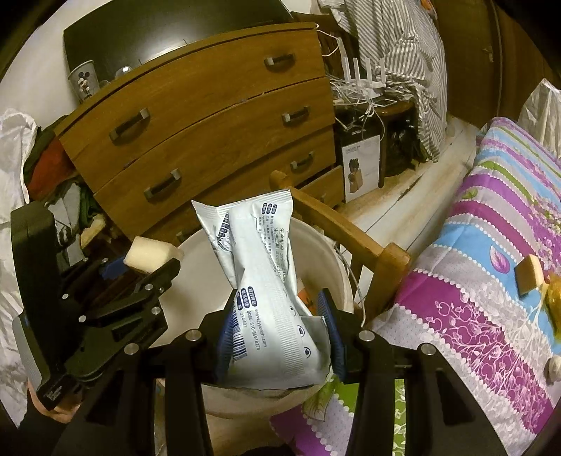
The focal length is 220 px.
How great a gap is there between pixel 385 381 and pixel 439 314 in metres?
0.184

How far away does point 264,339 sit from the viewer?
9.0 cm

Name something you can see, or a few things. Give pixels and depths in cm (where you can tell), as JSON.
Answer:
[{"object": "bedspread", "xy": [491, 245]}, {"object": "pale grey-white wrapper", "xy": [259, 253], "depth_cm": 11.0}]

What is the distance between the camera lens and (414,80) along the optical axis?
722 millimetres

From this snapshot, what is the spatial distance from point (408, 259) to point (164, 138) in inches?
21.28

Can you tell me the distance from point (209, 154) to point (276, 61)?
330mm

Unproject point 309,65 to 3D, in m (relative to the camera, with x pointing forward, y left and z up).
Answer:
(0.510, -0.092, 0.545)

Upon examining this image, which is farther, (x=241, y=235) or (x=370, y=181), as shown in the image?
(x=370, y=181)

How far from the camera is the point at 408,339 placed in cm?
16.8

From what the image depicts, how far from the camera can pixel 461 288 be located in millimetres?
178

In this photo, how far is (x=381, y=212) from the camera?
3.049ft

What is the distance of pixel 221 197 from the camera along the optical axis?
2.067 ft

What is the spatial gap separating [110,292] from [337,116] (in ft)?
3.570

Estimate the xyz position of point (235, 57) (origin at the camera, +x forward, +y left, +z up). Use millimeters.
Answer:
(394, 113, 461)

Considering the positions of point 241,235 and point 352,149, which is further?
point 352,149

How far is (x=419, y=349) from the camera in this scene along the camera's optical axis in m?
0.063

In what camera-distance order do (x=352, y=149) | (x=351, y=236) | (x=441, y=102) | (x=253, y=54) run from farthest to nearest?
(x=441, y=102), (x=352, y=149), (x=253, y=54), (x=351, y=236)

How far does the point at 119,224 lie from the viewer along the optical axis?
0.455 metres
